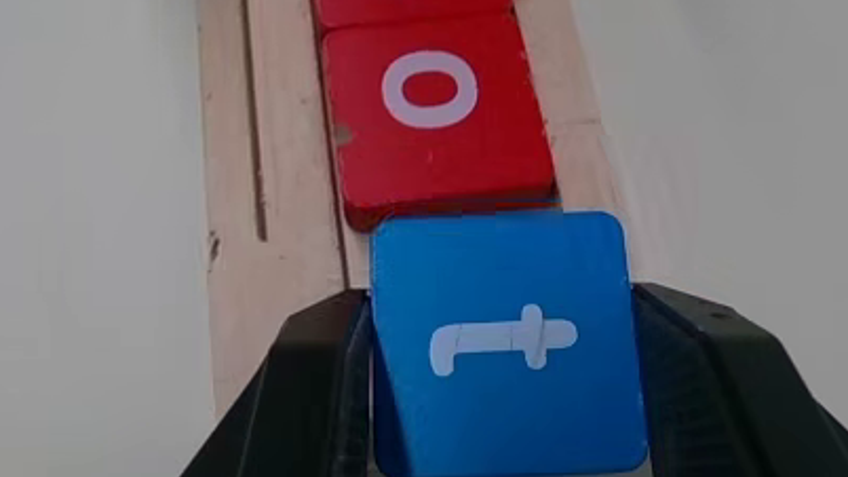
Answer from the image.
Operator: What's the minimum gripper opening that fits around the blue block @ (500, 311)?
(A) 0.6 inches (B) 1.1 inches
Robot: B
